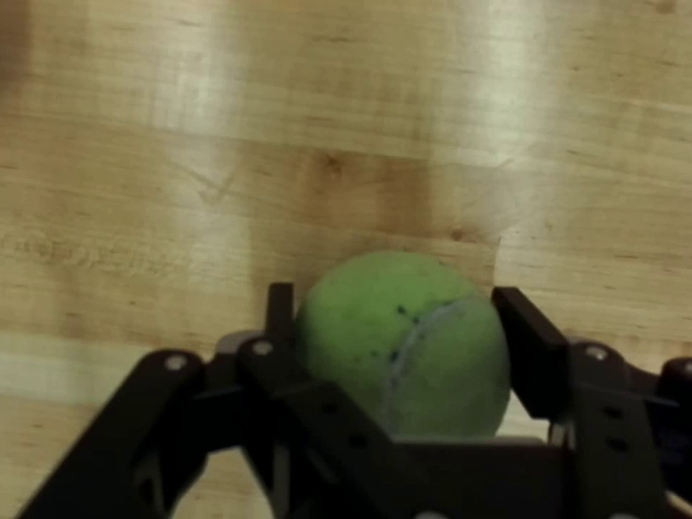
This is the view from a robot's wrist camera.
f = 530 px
I'd like to know which is nearer the camera: the point at 130,254 or the point at 466,458. Reply in plain English.

The point at 466,458, I think.

Find the distance between the point at 119,232 and the camera. Answer in inches. Roughly is fine. Reply in plain English.

7in.

Looking at this photo, what's the depth of the point at 523,92, in inches? Roughly is fine. Reply in plain English.

Around 7in.

The point at 54,189 — depth, in inches? Roughly is fine. Reply in plain English.

It's roughly 7in from the lens.

Depth reading at the point at 156,23, in inches? Roughly is fine. Reply in plain English.

Approximately 7in.

What is the direct line distance between the point at 574,68 and the point at 119,232, in inches? Roughly is fine. Reply in plain English.

Straight line: 6in.

In this image, is the point at 574,68 over 15in away from the camera? Yes or no?

No

